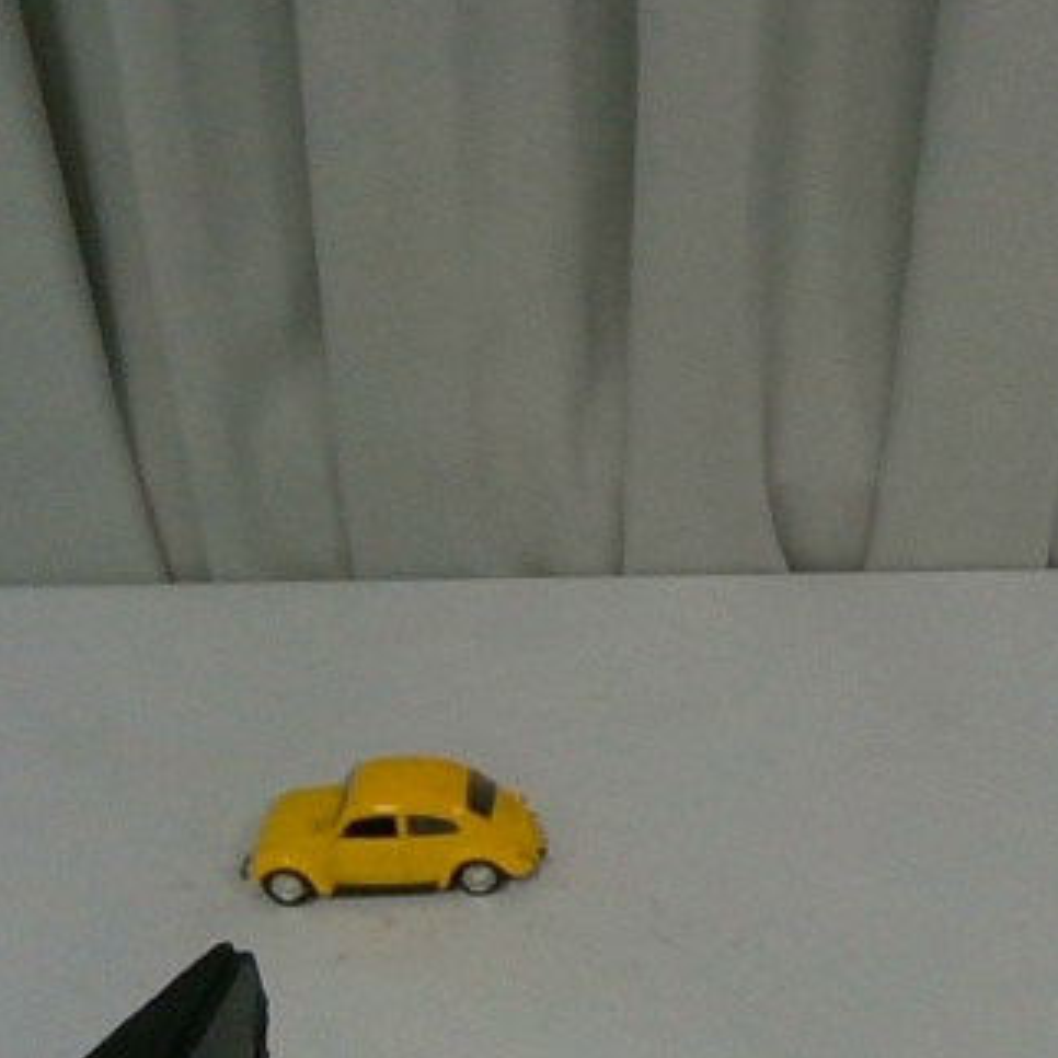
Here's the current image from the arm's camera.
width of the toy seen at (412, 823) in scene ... 44 millimeters
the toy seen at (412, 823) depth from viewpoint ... 440 millimeters
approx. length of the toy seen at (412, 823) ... 94 millimeters
